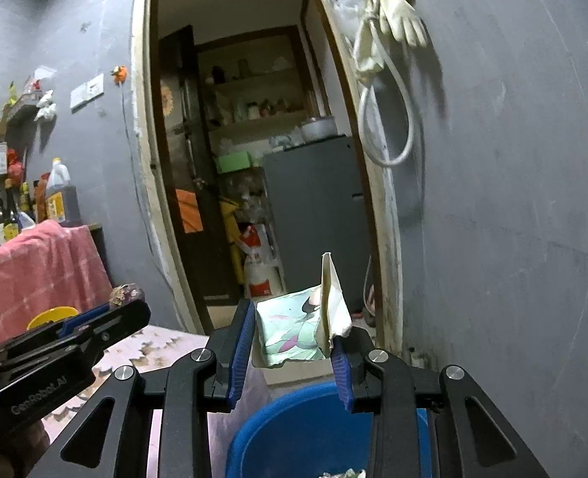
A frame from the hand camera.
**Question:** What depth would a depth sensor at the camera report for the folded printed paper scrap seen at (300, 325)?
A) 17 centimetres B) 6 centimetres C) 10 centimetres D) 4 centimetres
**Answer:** C

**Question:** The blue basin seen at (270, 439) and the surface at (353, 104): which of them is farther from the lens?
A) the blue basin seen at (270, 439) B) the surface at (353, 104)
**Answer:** B

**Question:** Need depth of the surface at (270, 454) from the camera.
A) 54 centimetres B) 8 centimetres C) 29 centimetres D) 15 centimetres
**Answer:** C

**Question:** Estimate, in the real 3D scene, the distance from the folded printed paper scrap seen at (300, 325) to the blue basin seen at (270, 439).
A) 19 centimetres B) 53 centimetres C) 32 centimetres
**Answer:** C

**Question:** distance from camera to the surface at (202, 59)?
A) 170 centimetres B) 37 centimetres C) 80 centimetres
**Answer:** A

